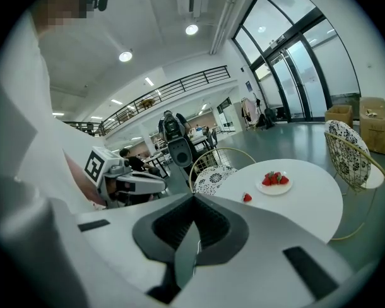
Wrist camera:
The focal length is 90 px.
Prompt: Report the depth value at the strawberry at (247, 197).
Response: 1 foot

Prompt: how far the plate at (275, 189) from point (145, 148)
Response: 18 feet

Prompt: which one closer to camera, point (145, 148) or the plate at (275, 189)?
Response: the plate at (275, 189)

Prompt: What is the distance between the camera and point (246, 161)?
Response: 6 feet

